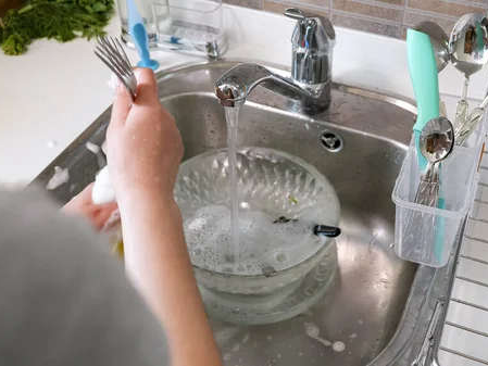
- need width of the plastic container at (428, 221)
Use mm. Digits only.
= 69
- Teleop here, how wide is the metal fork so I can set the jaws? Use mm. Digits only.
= 22
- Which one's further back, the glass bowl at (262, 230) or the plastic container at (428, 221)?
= glass bowl
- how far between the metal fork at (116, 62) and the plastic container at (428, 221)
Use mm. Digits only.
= 333
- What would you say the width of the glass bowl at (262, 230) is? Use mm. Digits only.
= 194
